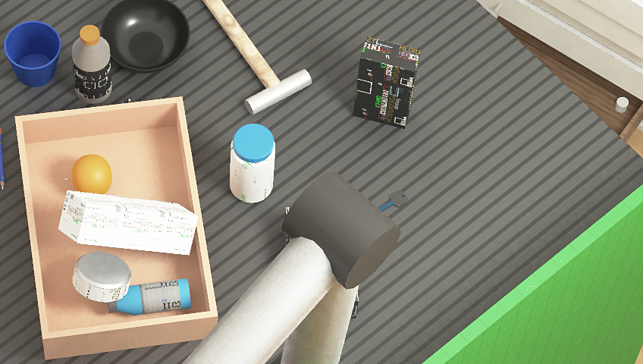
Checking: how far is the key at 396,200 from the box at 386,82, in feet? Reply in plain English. Just about 0.6 ft.
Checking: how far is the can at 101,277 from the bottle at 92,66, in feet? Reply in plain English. Just about 1.1 ft.
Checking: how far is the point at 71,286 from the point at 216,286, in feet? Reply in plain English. Just about 0.7 ft.
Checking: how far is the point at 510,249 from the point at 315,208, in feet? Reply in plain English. Just about 2.7 ft.
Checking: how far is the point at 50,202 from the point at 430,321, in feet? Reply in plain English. Just about 2.0 ft.
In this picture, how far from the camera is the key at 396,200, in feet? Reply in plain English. That's 12.2 ft.
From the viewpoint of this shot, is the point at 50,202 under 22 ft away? yep
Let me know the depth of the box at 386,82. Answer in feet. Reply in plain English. Somewhere near 12.0 ft.
